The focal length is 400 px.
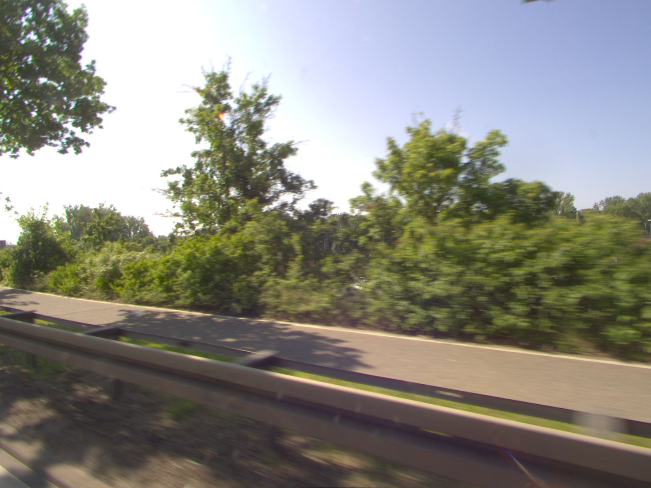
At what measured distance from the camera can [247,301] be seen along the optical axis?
7.95 metres

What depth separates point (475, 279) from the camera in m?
6.31

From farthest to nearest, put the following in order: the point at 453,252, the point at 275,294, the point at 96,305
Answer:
the point at 96,305 → the point at 275,294 → the point at 453,252

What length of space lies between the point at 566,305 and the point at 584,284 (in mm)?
611

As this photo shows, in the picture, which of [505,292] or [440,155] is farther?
[440,155]

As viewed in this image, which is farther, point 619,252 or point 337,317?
point 337,317

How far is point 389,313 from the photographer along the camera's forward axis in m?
6.18

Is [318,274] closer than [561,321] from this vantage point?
No

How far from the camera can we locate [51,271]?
1535cm

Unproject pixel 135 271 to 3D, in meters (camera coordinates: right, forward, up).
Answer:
(-5.21, 11.18, -0.74)

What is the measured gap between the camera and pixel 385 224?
9.02 m

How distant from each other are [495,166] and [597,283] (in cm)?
473

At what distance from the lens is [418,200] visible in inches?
391

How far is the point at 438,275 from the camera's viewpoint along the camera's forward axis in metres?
6.27

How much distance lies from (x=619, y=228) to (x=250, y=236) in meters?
7.07

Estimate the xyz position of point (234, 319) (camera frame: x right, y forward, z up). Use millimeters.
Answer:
(-1722, 7615, -1375)

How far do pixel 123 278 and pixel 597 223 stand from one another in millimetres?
12048

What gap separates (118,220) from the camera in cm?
2399

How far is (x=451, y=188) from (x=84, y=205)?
70.4 feet

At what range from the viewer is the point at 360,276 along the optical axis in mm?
9103

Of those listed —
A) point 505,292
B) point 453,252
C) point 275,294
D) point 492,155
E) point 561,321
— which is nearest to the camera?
point 561,321

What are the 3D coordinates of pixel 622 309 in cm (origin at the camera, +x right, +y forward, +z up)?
(348, 454, -74)

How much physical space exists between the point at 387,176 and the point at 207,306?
4.81 meters
